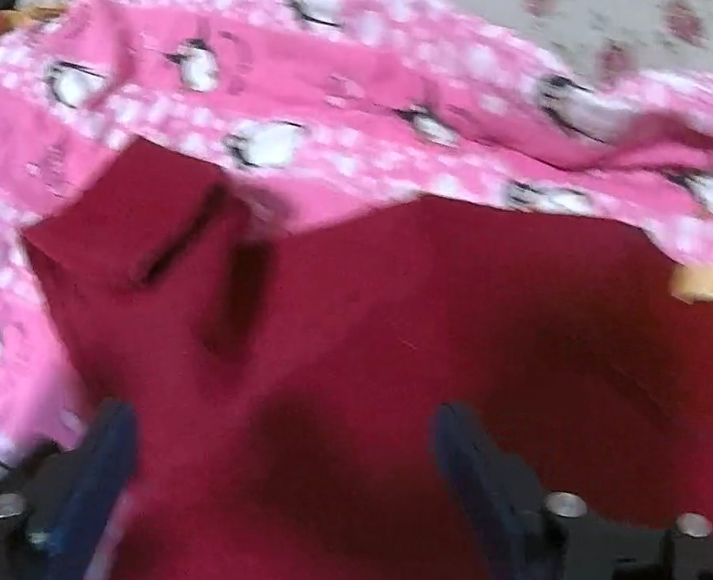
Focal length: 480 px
Estimate the camera's range to point column 72, row 423. Give it in centimetres. Say it as you would aloud. nineteen centimetres
How long would a straight line from point column 276, row 475 to point column 562, row 248 be? Give it in centimetres. Say it as you would aloud. sixteen centimetres
Between point column 72, row 423 and point column 601, row 131, what's the distance? Give it in centimetres. Say it as you would aloud. thirty-one centimetres
i need the depth for point column 564, row 549
Give it in centimetres. Say it as you would aloud. seven centimetres
Estimate how far from the lens point column 601, row 131 is. Give it in centimetres. Say it as you would aloud. twenty-three centimetres
Which of point column 562, row 248 or point column 276, row 475 is the shorter distance from the camera? point column 276, row 475
